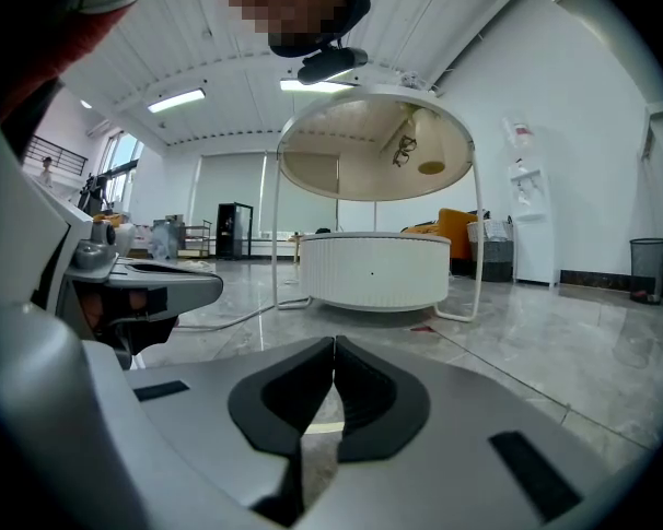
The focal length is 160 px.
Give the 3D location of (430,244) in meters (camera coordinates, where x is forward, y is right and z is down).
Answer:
(0.313, 0.208, -0.043)

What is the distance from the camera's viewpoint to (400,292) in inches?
12.20

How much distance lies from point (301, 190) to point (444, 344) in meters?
3.803

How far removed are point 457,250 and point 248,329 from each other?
146.0 centimetres

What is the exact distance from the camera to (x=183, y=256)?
2765 millimetres

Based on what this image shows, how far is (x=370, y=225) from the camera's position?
3.564 metres

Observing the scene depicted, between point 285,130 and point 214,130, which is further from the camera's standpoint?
point 214,130

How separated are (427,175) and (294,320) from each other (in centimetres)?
63.1

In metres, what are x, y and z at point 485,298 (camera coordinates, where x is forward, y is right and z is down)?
(0.502, 0.603, 0.141)

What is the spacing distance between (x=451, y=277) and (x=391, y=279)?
1.154m

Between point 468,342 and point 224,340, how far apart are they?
1.462 feet

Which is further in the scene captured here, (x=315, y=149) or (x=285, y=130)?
(x=315, y=149)

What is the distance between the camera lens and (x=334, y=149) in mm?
390

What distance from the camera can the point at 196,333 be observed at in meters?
0.262

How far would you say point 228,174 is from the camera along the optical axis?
321.6 centimetres

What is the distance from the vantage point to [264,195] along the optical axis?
133.04 inches

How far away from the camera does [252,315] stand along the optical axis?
385mm

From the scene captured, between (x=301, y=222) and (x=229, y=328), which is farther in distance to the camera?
(x=301, y=222)

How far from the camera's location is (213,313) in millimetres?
382

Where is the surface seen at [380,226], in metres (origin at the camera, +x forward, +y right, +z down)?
(3.750, 1.151, -0.905)

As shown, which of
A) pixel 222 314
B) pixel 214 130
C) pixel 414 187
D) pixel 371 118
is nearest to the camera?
pixel 371 118

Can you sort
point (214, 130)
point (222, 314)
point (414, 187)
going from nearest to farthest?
1. point (222, 314)
2. point (414, 187)
3. point (214, 130)

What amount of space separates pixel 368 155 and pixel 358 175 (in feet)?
0.382
